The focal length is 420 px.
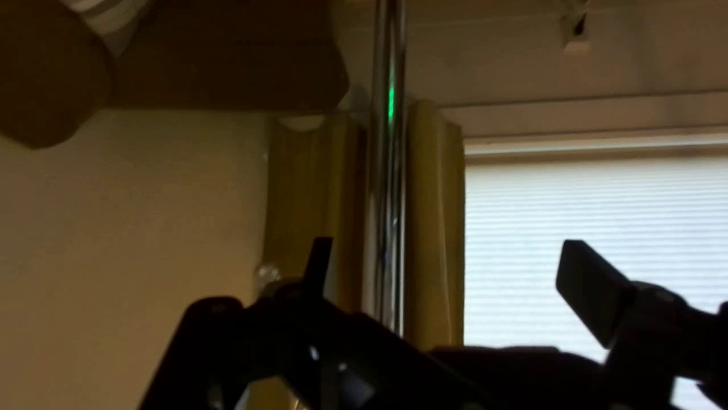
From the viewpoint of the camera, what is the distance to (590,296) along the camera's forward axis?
0.460ft

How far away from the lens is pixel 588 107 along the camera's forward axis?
1.306m

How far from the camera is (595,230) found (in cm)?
122.6

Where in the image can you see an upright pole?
(389, 171)

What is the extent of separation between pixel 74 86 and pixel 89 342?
0.747 meters

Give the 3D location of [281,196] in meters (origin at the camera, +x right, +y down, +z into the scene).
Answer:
(-0.254, -0.031, 1.229)

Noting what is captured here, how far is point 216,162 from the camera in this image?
1.307m

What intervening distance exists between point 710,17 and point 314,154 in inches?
51.78

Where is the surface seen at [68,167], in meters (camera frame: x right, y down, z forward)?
(-0.981, -0.127, 1.371)

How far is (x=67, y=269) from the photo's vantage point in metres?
1.285

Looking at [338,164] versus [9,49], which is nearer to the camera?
[9,49]

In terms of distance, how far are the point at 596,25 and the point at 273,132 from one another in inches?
43.51

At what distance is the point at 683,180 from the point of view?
1.220 meters

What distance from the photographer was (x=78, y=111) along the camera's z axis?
38.01 inches

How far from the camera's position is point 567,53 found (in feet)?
4.476

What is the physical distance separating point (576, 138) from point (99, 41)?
4.302 ft

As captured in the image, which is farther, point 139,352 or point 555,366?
point 139,352
